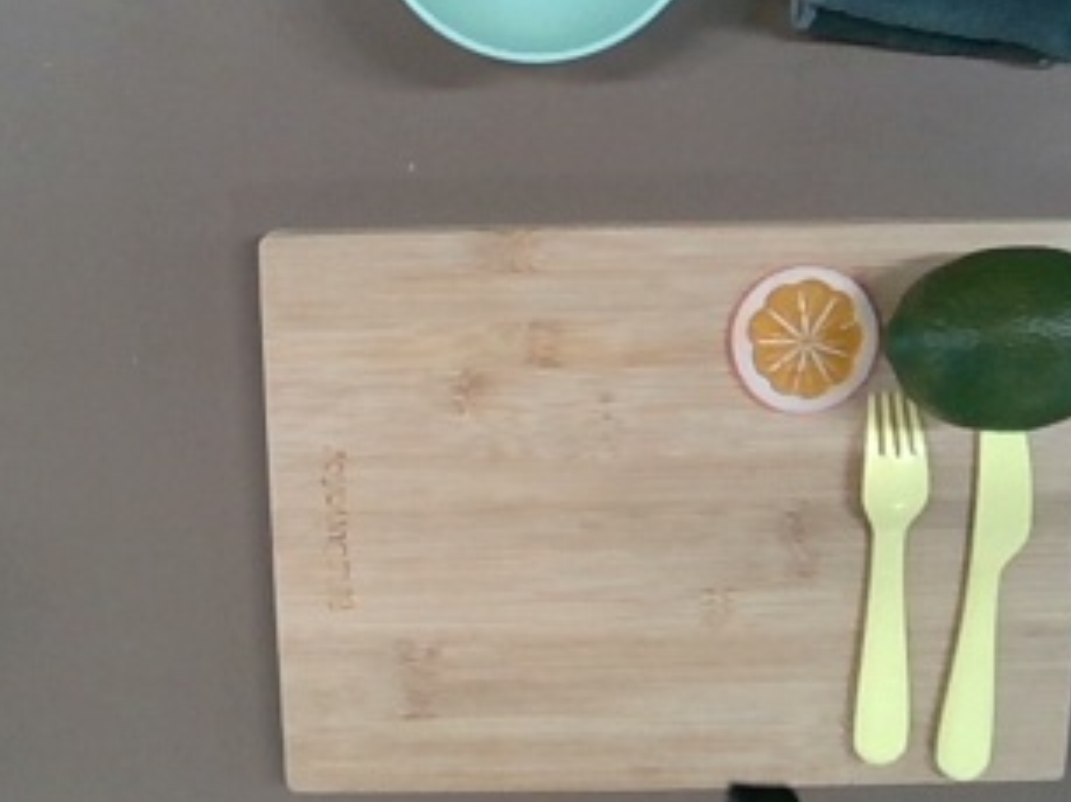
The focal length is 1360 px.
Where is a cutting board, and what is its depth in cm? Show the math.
Location: (561, 509)
Edge pixels: (684, 225), (694, 789)
Apparent size = sqrt((694 - 684)**2 + (789 - 225)**2) = 564 px
True size ~ 23.9 cm
Distance from the camera = focal length * true size / apparent size = 1360 * 23.9 / 564 = 57.6 cm
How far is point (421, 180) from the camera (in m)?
0.531
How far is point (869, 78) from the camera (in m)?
0.520
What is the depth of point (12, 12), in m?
0.521
